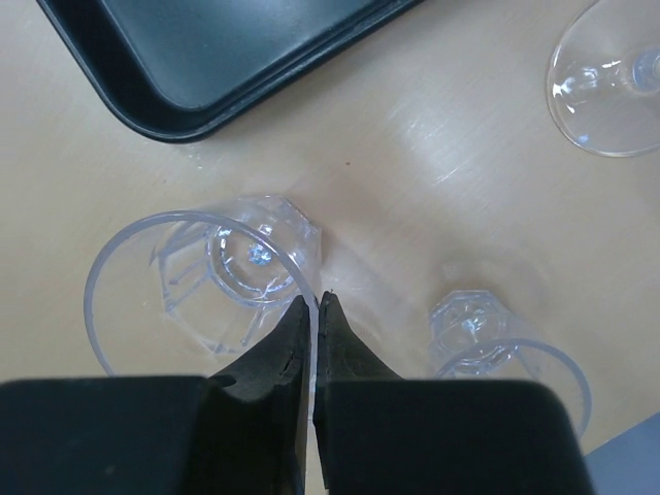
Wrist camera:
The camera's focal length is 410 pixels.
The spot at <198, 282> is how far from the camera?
8.4 inches.
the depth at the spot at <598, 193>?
7.9 inches.
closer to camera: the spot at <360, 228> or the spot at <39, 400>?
The spot at <39, 400>.
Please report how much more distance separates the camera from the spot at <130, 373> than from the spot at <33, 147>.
1.6 inches.
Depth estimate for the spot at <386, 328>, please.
9.2 inches.
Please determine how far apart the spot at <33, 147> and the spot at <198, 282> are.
4.8 inches.
